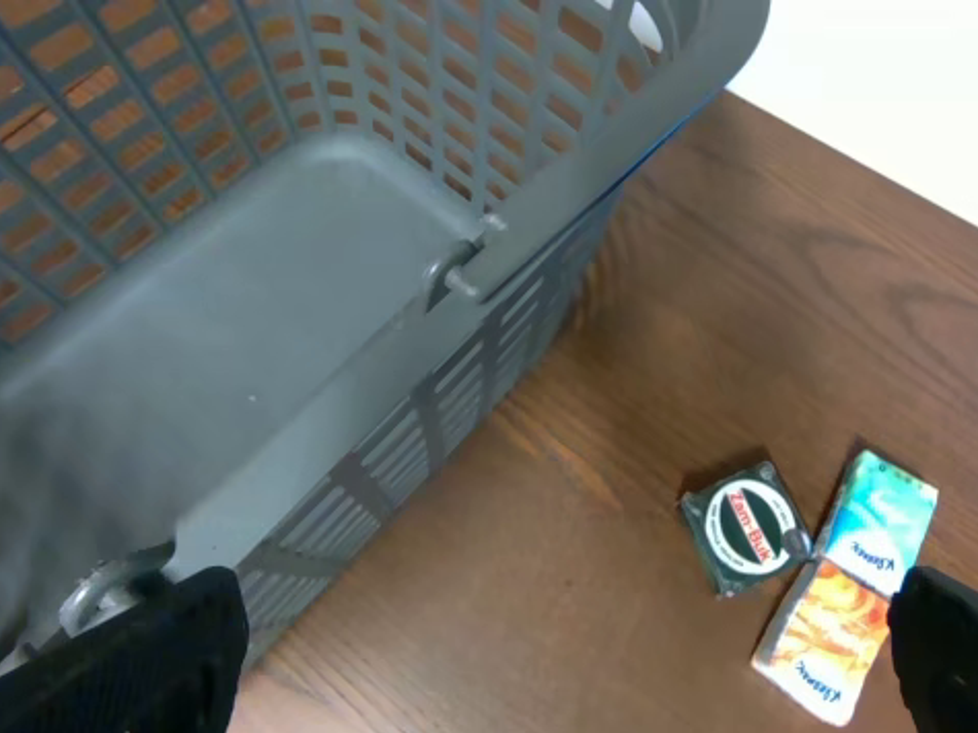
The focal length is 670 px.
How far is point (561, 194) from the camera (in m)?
0.183
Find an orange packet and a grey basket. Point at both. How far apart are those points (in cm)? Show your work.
Orange packet: at (826, 635), depth ≈ 37.5 cm
Grey basket: at (295, 184), depth ≈ 47.8 cm
Gap in the image plane ≈ 44.3 cm
Depth gap = 47.8 - 37.5 = 10.3 cm
Total distance = sqrt(gap in the image plane^2 + depth gap^2) = sqrt(44.3^2 + 10.3^2) = 45.5 cm
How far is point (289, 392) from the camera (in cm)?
42.3
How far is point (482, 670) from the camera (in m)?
0.380
